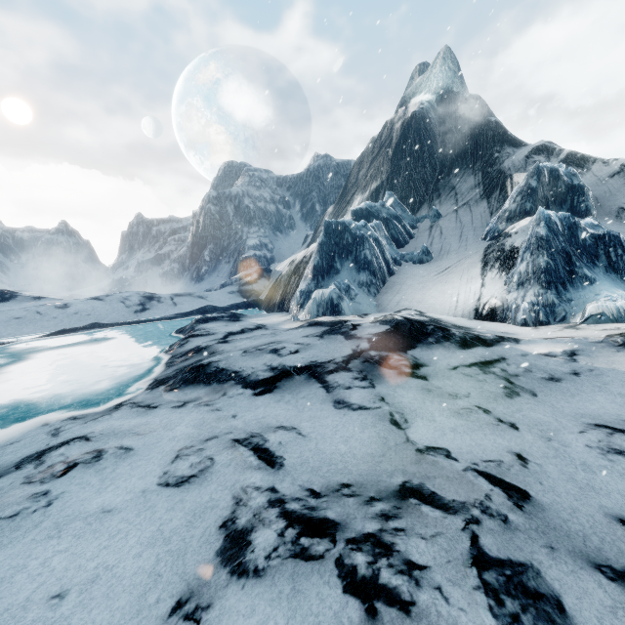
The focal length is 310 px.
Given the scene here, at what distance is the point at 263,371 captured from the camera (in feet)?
30.4

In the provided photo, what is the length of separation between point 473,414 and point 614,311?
1069 centimetres

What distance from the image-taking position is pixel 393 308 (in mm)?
20031

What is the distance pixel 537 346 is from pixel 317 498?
9.64 m

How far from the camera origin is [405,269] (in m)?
25.1

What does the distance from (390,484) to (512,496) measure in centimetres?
150

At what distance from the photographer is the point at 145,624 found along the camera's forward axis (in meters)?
2.79

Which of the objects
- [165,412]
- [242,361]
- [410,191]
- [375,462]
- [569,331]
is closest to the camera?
[375,462]

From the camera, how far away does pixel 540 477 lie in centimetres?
442

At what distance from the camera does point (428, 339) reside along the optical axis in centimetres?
1095

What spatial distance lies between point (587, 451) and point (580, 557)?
2.59m

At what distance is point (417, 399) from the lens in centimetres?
717

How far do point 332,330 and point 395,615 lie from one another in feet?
33.2

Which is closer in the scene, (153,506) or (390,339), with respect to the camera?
(153,506)

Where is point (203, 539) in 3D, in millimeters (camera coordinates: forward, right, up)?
(3641, -1269, -2645)

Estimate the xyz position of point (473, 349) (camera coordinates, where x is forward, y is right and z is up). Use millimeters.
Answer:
(10156, 5221, -1190)

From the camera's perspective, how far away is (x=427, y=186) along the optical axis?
3616 centimetres

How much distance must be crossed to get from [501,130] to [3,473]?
46275 millimetres

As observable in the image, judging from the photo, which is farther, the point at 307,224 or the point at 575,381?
the point at 307,224

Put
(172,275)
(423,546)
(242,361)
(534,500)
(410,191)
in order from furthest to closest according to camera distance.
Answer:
(172,275)
(410,191)
(242,361)
(534,500)
(423,546)

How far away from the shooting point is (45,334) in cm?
2717

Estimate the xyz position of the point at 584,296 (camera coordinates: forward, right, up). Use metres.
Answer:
(14.63, 12.74, 0.75)
